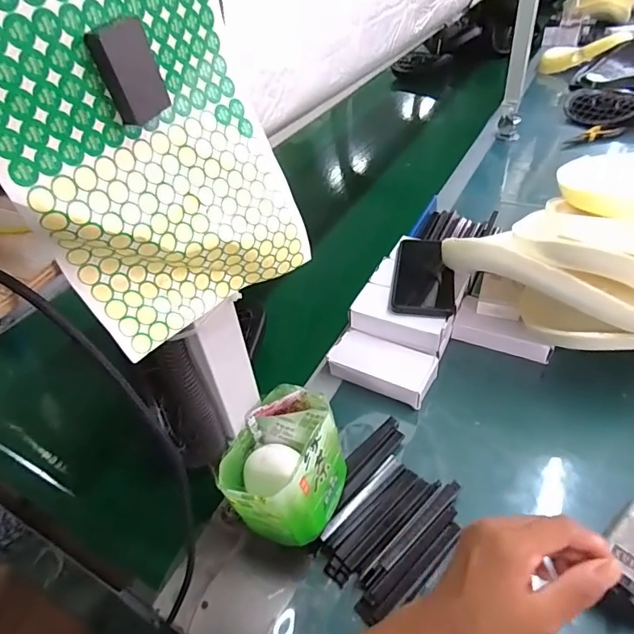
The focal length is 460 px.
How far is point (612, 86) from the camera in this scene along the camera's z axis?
124.4 centimetres

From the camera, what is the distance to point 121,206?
0.22 m

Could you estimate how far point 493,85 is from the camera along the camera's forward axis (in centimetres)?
204.7

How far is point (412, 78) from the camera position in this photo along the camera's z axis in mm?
1740

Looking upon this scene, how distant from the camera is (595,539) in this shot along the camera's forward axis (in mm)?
287

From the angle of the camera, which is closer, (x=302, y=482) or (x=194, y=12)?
(x=194, y=12)

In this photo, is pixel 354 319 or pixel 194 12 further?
pixel 354 319

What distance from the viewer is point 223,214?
0.27 meters

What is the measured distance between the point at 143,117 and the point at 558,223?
0.49m

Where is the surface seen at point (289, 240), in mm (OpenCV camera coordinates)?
(-19, -51, 306)

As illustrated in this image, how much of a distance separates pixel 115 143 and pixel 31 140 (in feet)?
0.13

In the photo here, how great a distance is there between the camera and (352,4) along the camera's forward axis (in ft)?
1.34

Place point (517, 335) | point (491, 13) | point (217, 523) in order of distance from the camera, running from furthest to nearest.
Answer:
point (491, 13) > point (517, 335) > point (217, 523)

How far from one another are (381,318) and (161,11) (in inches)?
16.64

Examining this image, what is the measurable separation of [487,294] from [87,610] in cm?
125.5

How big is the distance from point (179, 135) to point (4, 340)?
717 mm

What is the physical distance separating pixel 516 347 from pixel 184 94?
1.657ft

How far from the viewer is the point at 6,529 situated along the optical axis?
4.357 feet

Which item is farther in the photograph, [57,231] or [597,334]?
[597,334]

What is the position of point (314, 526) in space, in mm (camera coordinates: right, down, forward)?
(-2, 176, 385)

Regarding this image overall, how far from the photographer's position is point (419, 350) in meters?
0.57

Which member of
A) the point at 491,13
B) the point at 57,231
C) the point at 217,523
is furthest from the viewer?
the point at 491,13

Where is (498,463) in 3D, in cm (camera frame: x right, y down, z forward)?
(22.7, 18.2, 57.0)
